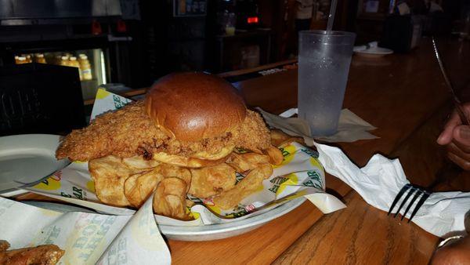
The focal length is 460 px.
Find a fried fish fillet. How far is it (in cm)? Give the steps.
Pixel: (151, 139)
Endpoints: (60, 143), (269, 136)
Size in the image = sqrt((269 - 60)**2 + (143 - 136)**2) = 209 px
Physical size ~ 22.5 cm
Depth = focal length * physical size / size in the image = 460 * 22.5 / 209 = 49.5 cm
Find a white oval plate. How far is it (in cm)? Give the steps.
Pixel: (196, 230)
Endpoints: (22, 201), (297, 206)
Size in the image = sqrt((297 - 22)**2 + (206 - 201)**2) = 275 px
Physical size ~ 24.8 cm
Depth = focal length * physical size / size in the image = 460 * 24.8 / 275 = 41.5 cm
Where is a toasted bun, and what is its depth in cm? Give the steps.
Pixel: (194, 106)
Endpoints: (145, 101), (246, 110)
Size in the image = sqrt((246 - 145)**2 + (110 - 101)**2) = 101 px
Physical size ~ 10.8 cm
Depth = focal length * physical size / size in the image = 460 * 10.8 / 101 = 49.2 cm
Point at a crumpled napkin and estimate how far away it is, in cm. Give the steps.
Pixel: (302, 128)
Endpoints: (265, 119), (376, 136)
Size in the image = sqrt((376 - 265)**2 + (136 - 119)**2) = 112 px
Physical size ~ 16.7 cm
Depth = focal length * physical size / size in the image = 460 * 16.7 / 112 = 68.6 cm
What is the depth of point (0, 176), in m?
0.49
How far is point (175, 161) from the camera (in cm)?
49.5
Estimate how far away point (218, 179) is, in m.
0.48
